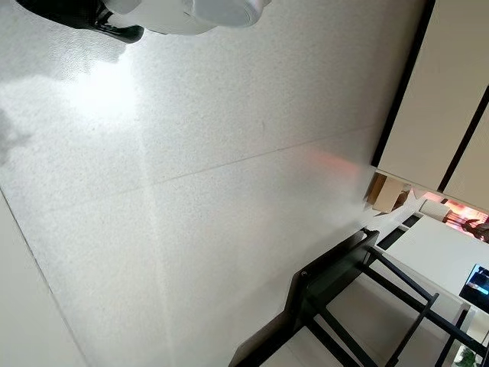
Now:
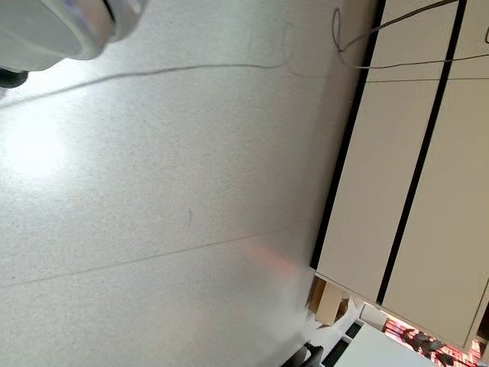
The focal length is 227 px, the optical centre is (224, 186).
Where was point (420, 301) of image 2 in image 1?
out of view
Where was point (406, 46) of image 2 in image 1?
out of view
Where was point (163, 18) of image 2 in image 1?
out of view
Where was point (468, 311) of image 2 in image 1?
out of view
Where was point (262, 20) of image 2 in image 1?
out of view
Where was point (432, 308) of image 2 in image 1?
out of view
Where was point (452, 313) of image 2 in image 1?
out of view
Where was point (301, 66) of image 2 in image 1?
out of view
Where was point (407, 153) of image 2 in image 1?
out of view
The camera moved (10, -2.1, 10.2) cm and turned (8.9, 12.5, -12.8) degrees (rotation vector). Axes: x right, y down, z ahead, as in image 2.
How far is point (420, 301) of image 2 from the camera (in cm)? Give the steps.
In image 1: out of view, so can't triangulate
Estimated depth ≈ 81.8 cm
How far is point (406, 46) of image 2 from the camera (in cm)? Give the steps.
In image 1: out of view, so can't triangulate
Estimated depth ≈ 86.5 cm
